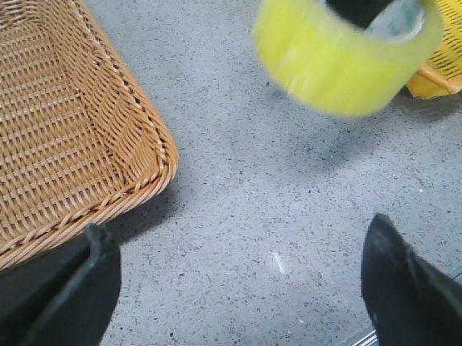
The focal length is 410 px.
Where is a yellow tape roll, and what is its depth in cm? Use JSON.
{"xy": [344, 71], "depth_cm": 22.7}
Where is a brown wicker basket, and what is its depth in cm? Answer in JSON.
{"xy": [79, 145], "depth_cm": 35.2}
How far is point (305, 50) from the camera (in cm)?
22.5
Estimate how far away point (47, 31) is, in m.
0.434
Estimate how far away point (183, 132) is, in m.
0.383
